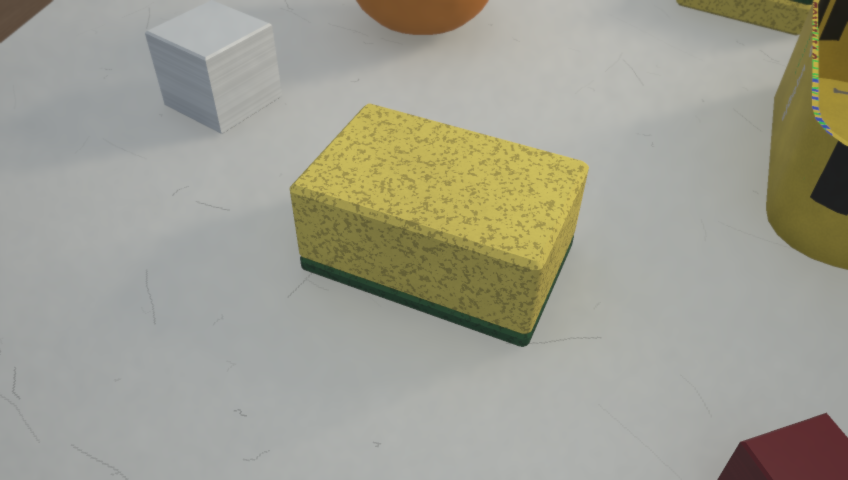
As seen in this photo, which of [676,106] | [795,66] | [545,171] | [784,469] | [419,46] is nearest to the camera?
[784,469]

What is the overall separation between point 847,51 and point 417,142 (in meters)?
0.235

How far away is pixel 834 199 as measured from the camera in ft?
0.845

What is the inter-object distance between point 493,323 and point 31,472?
145 mm

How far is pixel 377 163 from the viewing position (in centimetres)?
24.9

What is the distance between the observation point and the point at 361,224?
236 mm

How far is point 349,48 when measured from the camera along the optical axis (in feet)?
1.262

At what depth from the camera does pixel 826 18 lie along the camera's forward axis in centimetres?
34.1

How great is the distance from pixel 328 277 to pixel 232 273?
36 millimetres

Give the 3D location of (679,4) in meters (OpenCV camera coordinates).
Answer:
(0.150, -0.138, 0.424)

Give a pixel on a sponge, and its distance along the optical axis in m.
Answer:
(440, 219), 0.229 m

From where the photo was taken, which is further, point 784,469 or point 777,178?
point 777,178

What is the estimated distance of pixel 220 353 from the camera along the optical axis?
0.788 ft

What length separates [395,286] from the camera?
250mm

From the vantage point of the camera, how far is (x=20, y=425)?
0.721ft

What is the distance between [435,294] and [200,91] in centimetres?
15.0

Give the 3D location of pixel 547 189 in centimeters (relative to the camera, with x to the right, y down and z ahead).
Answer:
(4.1, -1.7, 24.1)

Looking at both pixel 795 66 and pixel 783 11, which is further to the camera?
pixel 783 11
